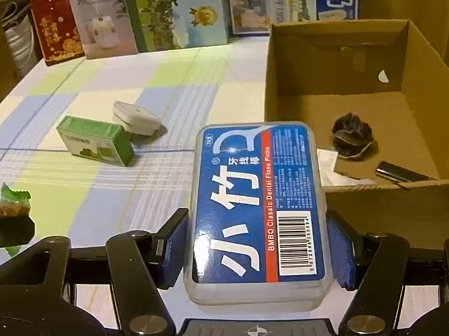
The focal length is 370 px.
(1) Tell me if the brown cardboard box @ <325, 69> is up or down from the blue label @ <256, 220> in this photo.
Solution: up
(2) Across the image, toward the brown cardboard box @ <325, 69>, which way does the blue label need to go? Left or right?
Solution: right
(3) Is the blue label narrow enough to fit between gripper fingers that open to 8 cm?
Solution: yes
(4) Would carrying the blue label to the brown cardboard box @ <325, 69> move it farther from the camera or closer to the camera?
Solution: farther
